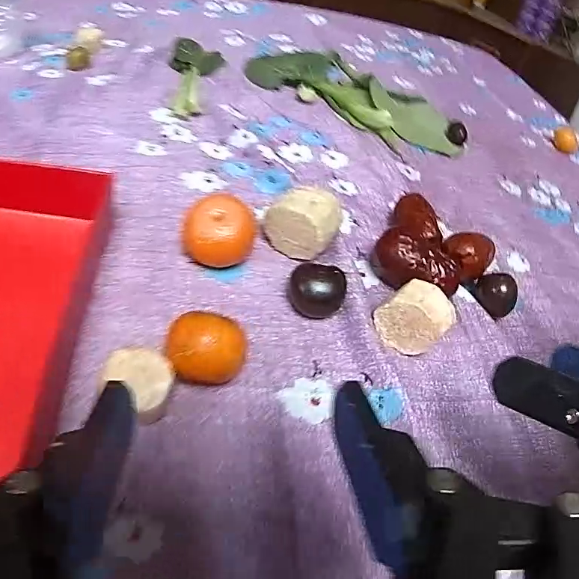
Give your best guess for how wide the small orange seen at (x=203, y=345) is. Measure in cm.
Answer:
3.1 centimeters
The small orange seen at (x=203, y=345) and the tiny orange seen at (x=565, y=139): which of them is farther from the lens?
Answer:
the tiny orange
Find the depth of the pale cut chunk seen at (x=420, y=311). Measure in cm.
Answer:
19.7 centimeters
